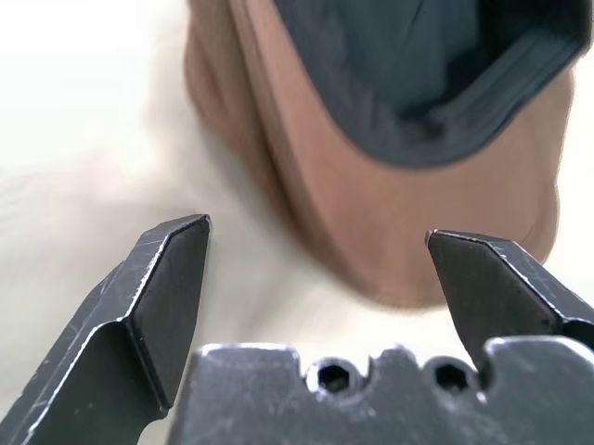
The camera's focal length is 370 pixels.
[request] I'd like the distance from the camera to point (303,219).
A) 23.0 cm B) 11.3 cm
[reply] B
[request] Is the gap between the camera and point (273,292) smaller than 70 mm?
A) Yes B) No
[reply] B
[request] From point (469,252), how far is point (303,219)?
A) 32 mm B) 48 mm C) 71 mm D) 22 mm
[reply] B
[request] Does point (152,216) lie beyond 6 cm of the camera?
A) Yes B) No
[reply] A
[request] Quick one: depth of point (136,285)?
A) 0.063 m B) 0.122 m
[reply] A
